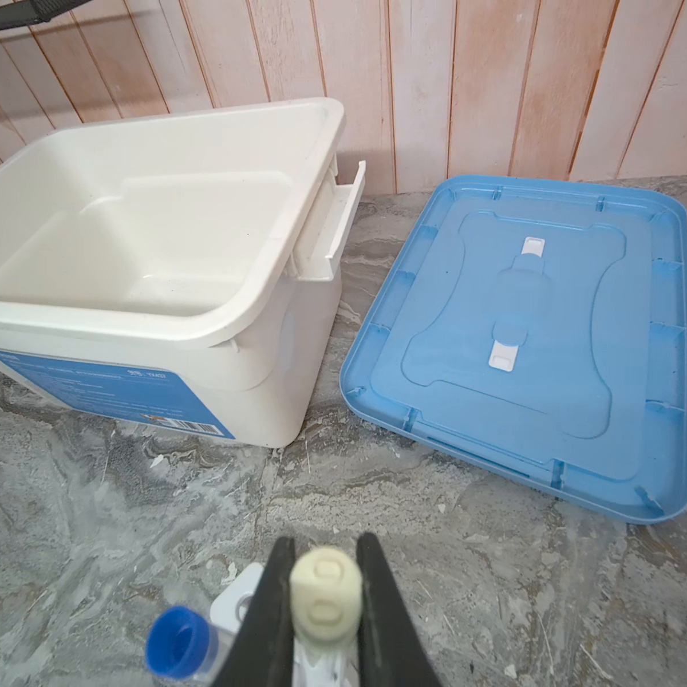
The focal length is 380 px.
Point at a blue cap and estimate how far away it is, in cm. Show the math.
Pixel: (180, 635)
Endpoints: (151, 629), (204, 660)
Apparent span = √((204 - 151)² + (660 - 629)²) = 61 px
True span ≈ 1.8 cm
Distance from the camera = focal length · true span / apparent span = 380 · 1.8 / 61 = 11.2 cm
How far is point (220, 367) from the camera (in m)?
0.212
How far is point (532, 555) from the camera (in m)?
0.243
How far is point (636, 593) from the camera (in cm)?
22.2
